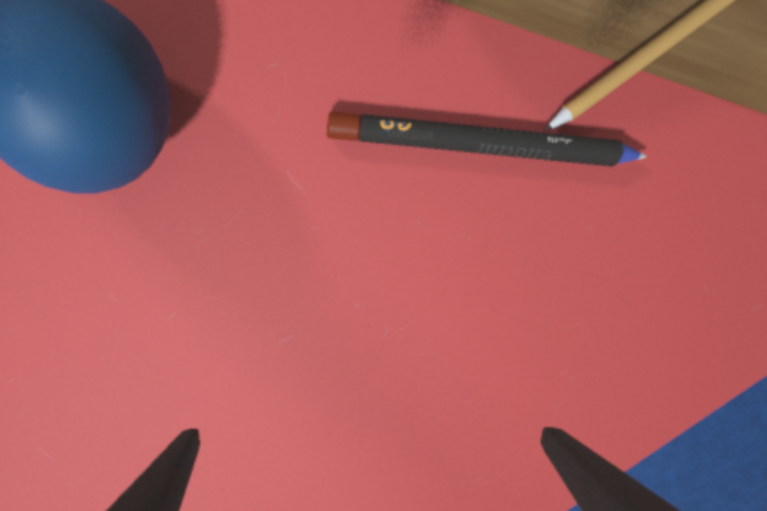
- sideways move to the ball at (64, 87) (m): 0.084 to the left
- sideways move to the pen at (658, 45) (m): 0.124 to the right
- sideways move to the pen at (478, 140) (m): 0.057 to the right
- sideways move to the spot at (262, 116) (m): 0.033 to the left
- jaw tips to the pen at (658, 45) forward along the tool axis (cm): 13.7
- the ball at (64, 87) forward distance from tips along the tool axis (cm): 8.1
